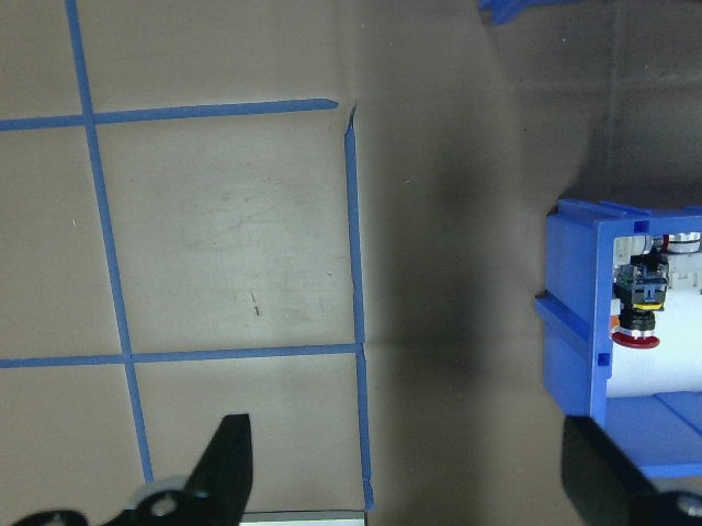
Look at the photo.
(1) distance camera point x=357, y=183
Tell me briefly.
Solution: Roughly 47.5cm.
(2) What distance is point x=294, y=439 from the camera at? Tell me briefly.
Solution: 53.7cm.
(3) Where along the depth axis is point x=1, y=385, counting from the camera? Tell me briefly.
Solution: Maybe 53.3cm.
